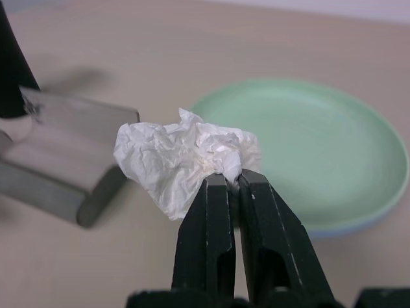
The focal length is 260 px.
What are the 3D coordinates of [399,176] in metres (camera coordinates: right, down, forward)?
(0.162, 0.019, 0.216)

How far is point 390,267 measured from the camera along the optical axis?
0.175 metres

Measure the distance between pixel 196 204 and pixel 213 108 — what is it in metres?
0.217

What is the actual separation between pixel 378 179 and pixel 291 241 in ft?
0.646

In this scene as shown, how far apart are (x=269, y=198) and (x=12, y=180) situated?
0.719 feet

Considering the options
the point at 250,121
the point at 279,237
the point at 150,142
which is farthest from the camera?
the point at 250,121

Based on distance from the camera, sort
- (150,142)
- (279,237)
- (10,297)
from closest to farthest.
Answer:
(279,237) → (150,142) → (10,297)

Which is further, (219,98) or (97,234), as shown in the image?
(219,98)

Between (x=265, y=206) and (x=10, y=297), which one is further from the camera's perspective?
(x=10, y=297)

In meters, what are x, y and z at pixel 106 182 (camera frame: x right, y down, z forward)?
(-0.080, 0.023, 0.206)

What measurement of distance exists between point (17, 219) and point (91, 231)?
70 mm

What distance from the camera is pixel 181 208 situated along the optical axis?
0.106 meters

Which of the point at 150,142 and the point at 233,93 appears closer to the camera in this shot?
the point at 150,142

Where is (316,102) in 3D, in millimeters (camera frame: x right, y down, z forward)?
(123, -57, 287)

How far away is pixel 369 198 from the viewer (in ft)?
0.665

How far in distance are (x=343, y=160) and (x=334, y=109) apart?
2.84 inches

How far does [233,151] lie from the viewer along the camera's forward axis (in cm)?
10.7

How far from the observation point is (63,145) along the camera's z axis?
0.277 meters

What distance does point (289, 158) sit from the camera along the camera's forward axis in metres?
0.239

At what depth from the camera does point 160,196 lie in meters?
0.109

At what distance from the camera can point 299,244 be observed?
0.209 ft

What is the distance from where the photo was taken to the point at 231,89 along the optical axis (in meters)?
0.300

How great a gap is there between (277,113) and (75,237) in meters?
0.226
